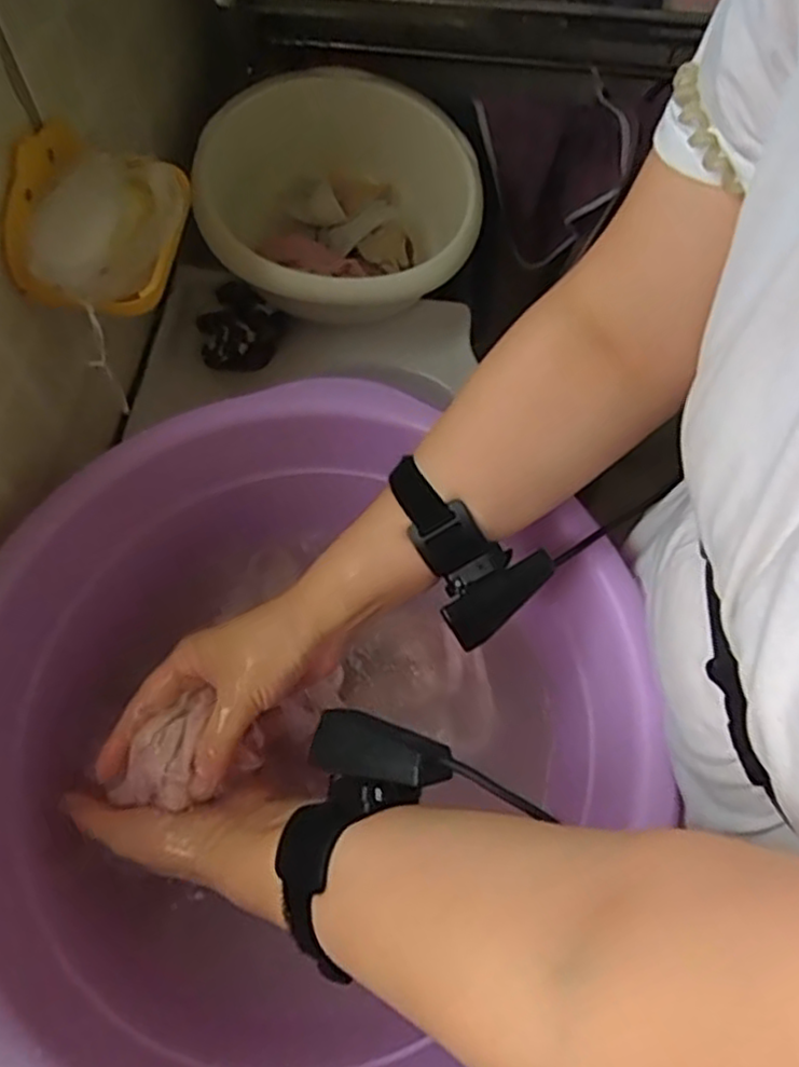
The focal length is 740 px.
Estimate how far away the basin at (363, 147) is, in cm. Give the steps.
Edge pixels: (192, 195), (483, 195)
True span ~ 30.2 cm
Apparent span = 483 - 192 = 291 px
Distance = focal length * true span / apparent span = 740 * 30.2 / 291 = 76.8 cm
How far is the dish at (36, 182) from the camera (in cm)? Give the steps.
Edge pixels: (2, 200), (179, 248)
True span ~ 13.0 cm
Apparent span = sqrt((179 - 2)**2 + (248 - 200)**2) = 183 px
Distance = focal length * true span / apparent span = 740 * 13.0 / 183 = 52.6 cm
